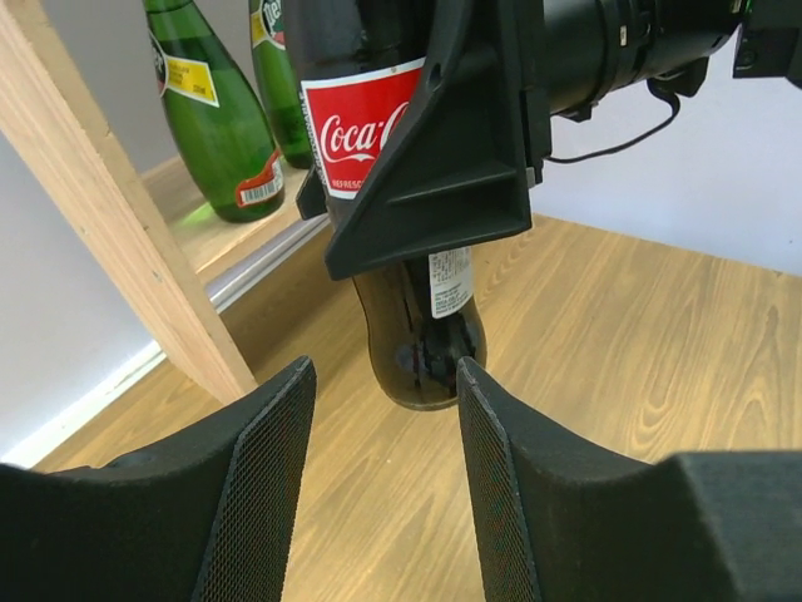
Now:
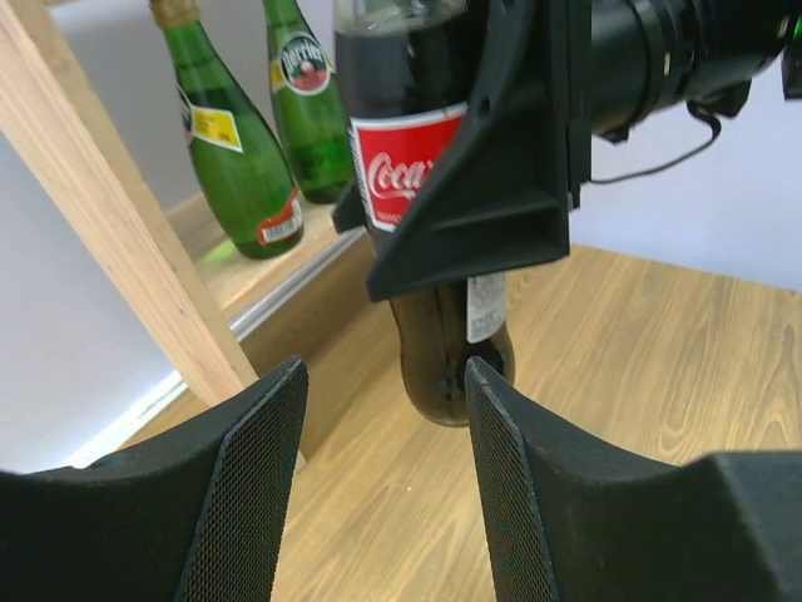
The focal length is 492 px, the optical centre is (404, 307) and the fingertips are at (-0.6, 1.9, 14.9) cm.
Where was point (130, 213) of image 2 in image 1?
[98, 166]
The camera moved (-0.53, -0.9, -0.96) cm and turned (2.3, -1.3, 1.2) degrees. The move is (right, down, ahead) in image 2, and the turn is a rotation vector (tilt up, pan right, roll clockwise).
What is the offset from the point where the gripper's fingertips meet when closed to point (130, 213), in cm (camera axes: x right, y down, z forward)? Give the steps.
In image 1: (98, 166)
Lens distortion: small
Corrected for the turn = (98, 166) rotated by (-2.3, 1.3, -1.2) degrees = (114, 195)
Shift in y = 195 − 213 = -18 px
Pixels from centre = 195 − 307 = -112 px
Depth = (focal length × move down − pixels from centre × move ahead) ÷ shift = (492 × (-0.9) − (-112) × (-0.96)) ÷ (-18) = (-442.8 − 107.52) ÷ (-18) = -550.32 ÷ (-18) = 30.6 cm
Right of the camera ≈ -17.2 cm
Down from the camera ≈ -5.9 cm
Offset = (right, down, depth) − fingertips = (-17.2, -5.9, 30.6) − (-0.6, 1.9, 14.9) = (-16.6, -7.8, 15.7) cm
Between the fingers? no
